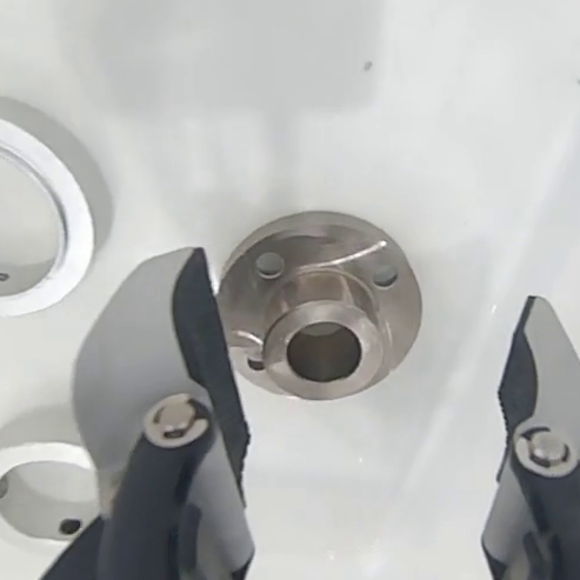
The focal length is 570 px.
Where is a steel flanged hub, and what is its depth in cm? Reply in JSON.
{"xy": [319, 318], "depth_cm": 13.9}
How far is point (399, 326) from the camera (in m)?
0.154
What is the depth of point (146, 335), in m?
0.103
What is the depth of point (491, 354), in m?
0.177
